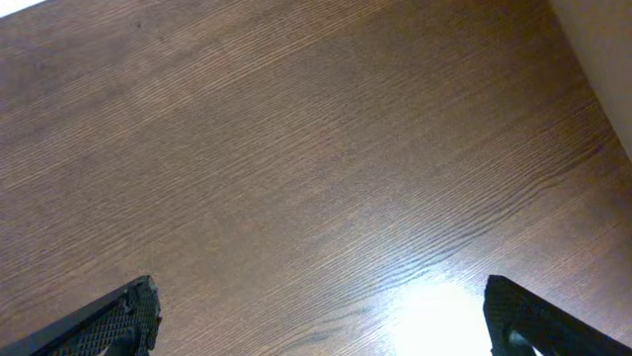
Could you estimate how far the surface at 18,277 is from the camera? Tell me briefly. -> About 28.5 cm.
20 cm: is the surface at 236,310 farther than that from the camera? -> Yes.
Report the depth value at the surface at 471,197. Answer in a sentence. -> It's about 35.0 cm away.
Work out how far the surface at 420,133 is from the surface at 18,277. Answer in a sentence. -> The distance is about 40.9 cm.
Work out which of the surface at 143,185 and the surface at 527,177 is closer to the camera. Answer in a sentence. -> Pretty sure it's the surface at 143,185.
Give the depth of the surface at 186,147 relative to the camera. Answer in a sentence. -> It's roughly 31.1 cm from the lens.
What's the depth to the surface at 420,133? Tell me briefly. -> Close to 34.6 cm.
